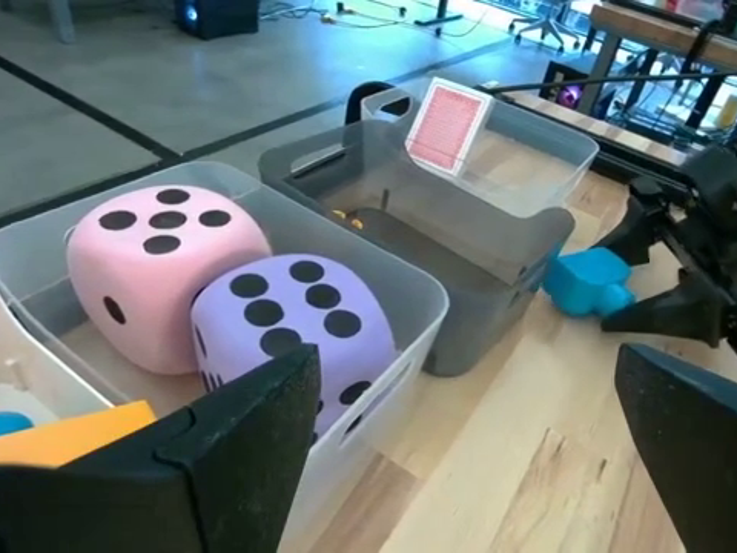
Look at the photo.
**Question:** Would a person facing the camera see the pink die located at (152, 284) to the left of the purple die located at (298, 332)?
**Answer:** no

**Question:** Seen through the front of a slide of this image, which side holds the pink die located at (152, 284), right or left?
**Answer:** left

